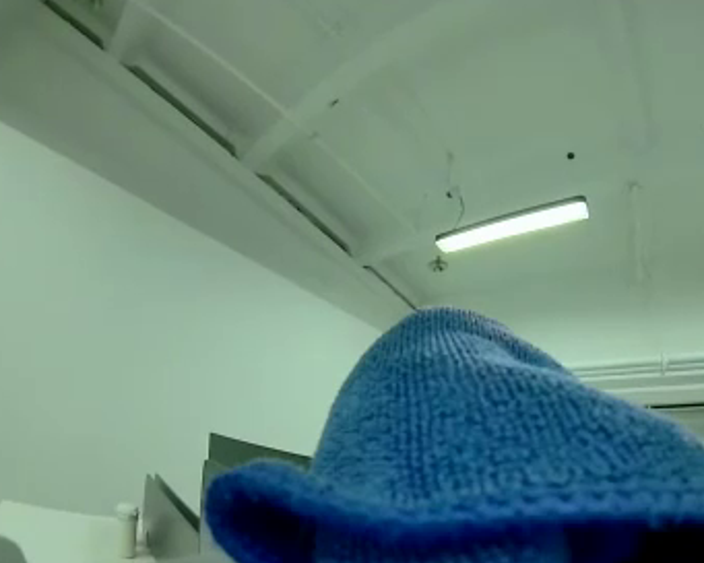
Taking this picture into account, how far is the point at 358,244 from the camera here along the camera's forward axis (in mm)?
3671

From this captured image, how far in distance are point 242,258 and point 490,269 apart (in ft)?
8.09

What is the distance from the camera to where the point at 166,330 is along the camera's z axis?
1994 millimetres

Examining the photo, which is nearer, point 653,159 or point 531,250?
point 653,159

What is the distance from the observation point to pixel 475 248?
3.13 metres

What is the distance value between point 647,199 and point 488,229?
1.44 m

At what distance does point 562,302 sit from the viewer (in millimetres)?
2766

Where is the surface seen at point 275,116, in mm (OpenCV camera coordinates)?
(-663, -1366, 2648)

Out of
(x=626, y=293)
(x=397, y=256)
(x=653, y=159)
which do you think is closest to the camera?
(x=653, y=159)

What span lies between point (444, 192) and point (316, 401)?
7.057 feet

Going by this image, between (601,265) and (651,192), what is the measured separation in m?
0.94

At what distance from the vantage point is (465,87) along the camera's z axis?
1988 mm

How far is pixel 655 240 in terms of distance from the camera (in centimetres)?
209.4

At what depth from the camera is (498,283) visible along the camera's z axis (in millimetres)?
3380

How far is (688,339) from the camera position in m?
1.69

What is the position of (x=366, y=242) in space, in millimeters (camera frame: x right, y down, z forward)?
(153, -434, 3569)
